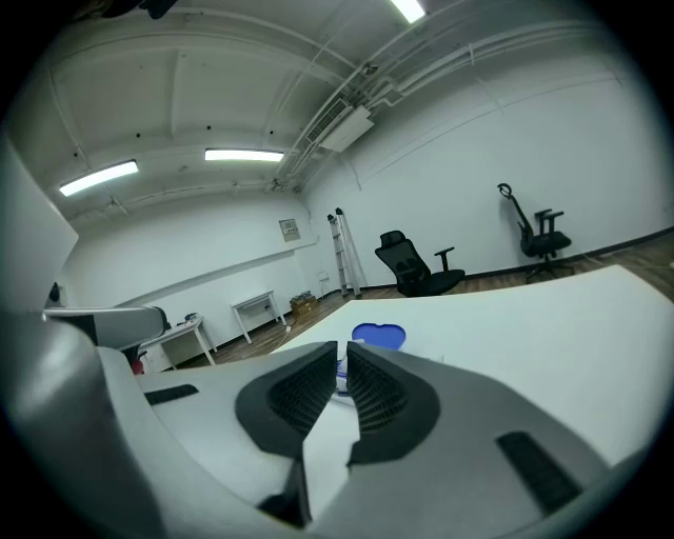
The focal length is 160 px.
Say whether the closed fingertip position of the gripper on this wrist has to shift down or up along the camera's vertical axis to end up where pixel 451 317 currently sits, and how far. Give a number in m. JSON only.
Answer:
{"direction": "down", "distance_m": 0.059}

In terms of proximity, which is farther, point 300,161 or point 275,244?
point 275,244

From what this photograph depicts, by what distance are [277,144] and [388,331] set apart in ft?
11.111

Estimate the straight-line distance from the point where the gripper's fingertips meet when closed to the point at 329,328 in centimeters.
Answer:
41.4

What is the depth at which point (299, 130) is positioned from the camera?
2.328 metres

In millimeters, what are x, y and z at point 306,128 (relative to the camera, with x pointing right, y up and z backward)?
(-472, 2043, -1887)

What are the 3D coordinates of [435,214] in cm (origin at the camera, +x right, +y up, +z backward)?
(139.8, 78.1, -205.6)

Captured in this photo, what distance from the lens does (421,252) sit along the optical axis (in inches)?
93.40

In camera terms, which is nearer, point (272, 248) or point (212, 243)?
point (212, 243)

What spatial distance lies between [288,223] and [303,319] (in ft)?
7.457

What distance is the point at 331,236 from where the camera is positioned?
369.7cm

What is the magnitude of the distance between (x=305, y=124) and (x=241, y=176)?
5.244ft

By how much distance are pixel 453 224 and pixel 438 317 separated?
222.0 centimetres

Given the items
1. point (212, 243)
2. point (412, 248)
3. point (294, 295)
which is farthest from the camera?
point (294, 295)

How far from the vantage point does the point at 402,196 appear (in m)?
2.308

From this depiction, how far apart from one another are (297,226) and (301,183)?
3.721 feet

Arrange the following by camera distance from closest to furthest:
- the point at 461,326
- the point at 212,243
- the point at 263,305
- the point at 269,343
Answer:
the point at 461,326
the point at 269,343
the point at 212,243
the point at 263,305

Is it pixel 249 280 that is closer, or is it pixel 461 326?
pixel 461 326

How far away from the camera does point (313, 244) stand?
4.110 metres

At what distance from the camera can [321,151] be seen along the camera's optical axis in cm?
291.6

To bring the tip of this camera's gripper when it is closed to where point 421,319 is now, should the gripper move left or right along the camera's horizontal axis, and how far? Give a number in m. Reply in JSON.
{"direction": "right", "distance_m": 0.207}

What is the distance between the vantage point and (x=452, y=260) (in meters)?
2.073

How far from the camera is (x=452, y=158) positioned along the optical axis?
162.6 centimetres

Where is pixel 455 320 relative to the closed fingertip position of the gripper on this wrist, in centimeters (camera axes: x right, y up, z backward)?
(25.7, -6.0, -18.4)

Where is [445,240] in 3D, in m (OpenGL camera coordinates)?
(1.554, 0.399, -2.060)

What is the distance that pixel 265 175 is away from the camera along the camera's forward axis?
9.848ft

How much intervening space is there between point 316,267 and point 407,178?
9.355 ft
